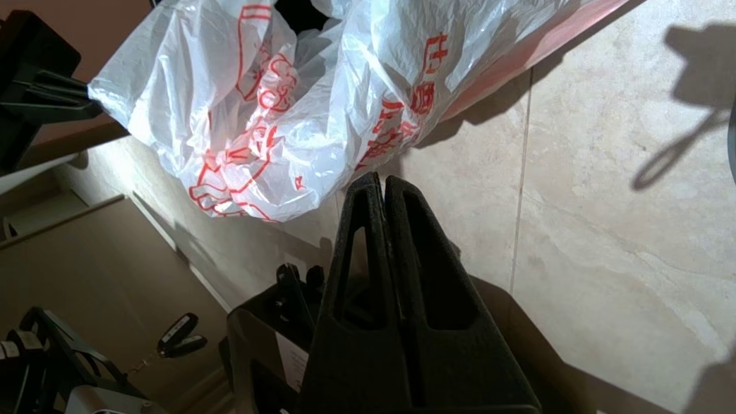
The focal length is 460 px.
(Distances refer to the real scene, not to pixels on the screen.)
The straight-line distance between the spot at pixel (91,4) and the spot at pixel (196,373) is 94.6 centimetres.
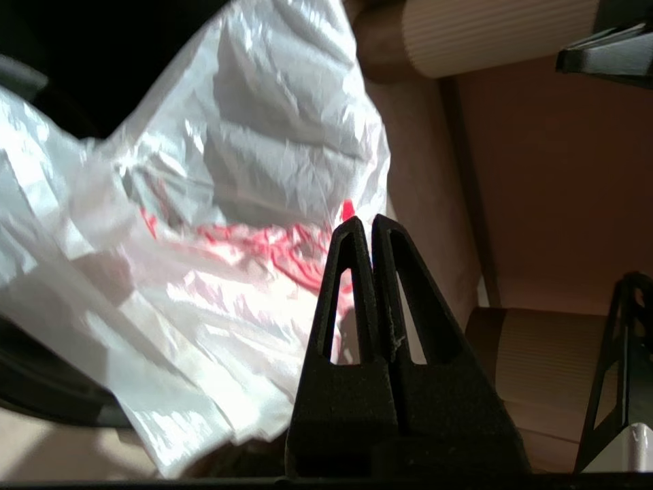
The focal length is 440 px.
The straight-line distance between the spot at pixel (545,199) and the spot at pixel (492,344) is 38.4 centimetres.
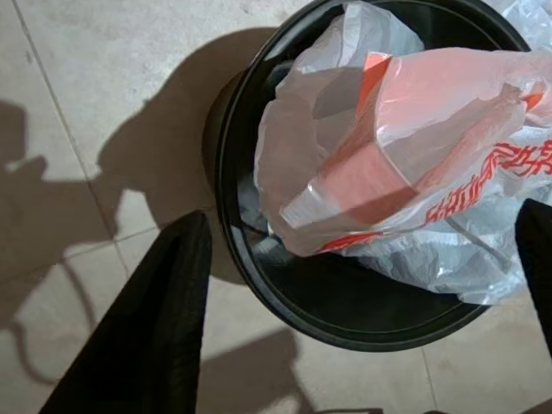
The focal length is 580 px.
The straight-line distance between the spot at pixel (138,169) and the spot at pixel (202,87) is 10.9 centimetres.
